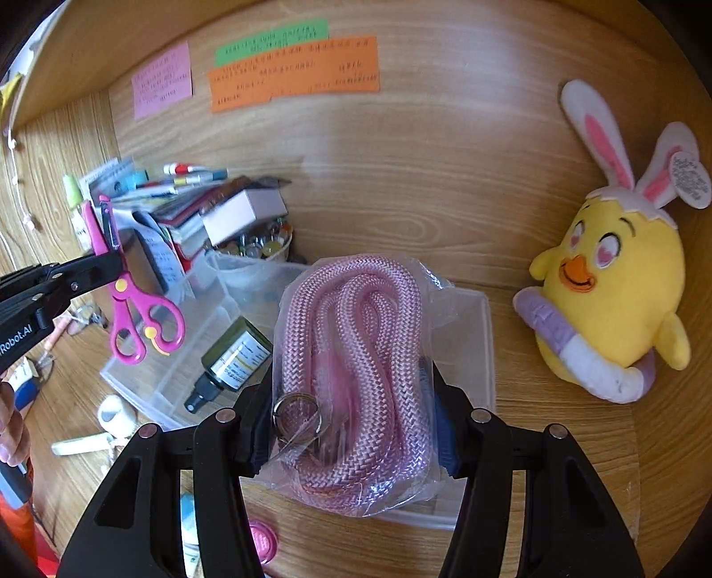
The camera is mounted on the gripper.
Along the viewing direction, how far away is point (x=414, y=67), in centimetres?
About 18.3cm.

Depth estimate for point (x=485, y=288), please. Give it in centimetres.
About 30.7cm.

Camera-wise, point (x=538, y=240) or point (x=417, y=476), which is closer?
Point (x=417, y=476).

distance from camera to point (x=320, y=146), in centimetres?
About 26.3cm.

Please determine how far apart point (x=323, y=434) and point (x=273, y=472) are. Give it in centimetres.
About 2.3cm.

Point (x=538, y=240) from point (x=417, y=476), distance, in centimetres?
About 28.6cm.

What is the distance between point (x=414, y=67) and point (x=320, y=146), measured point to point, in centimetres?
About 13.1cm.

